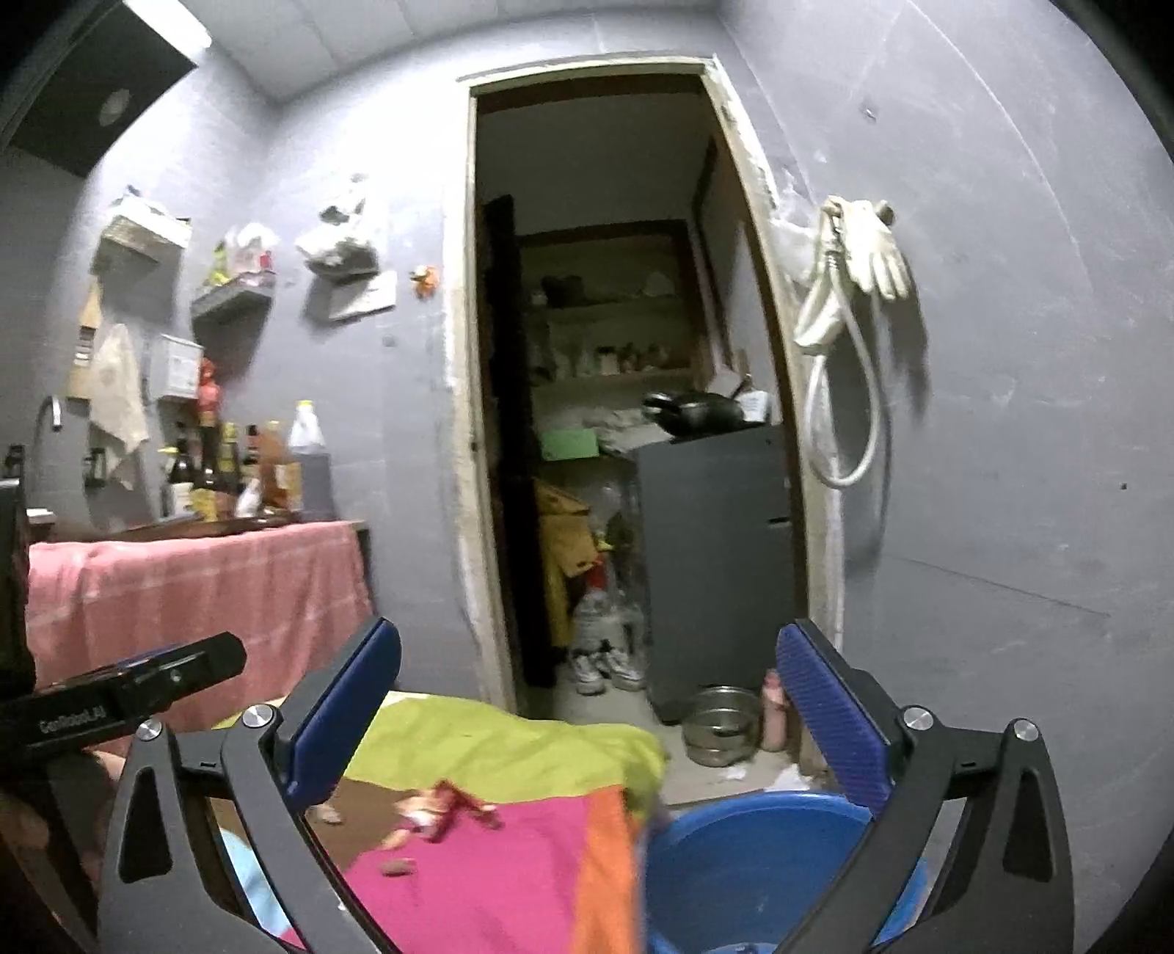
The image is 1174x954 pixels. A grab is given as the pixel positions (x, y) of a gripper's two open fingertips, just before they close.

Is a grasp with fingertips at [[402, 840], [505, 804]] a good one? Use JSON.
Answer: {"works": true}

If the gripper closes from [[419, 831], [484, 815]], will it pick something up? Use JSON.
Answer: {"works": false, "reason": "too_narrow"}

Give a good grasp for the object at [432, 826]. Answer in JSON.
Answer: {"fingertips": [[399, 831], [503, 811]]}

